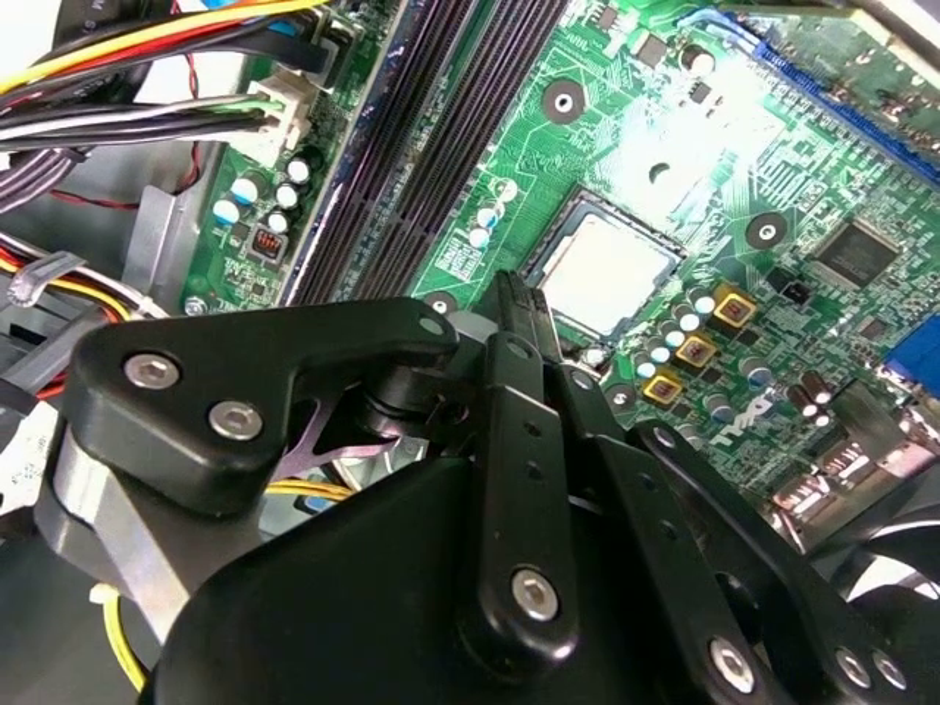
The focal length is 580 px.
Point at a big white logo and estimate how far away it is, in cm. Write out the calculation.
Location: (761, 404)
Edges: (719, 445), (767, 398)
Span in the image = sqrt((767 - 719)^2 + (445 - 398)^2) = 67 px
Real span: about 2.6 cm
Depth = focal length * real span / span in the image = 580 * 2.6 / 67 = 22.5 cm
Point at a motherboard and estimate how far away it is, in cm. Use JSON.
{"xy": [710, 176], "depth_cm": 17.1}
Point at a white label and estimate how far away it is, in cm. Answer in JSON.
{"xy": [24, 456], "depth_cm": 14.2}
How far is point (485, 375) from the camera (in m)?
0.109
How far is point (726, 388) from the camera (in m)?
0.212
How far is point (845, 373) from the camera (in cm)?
20.5
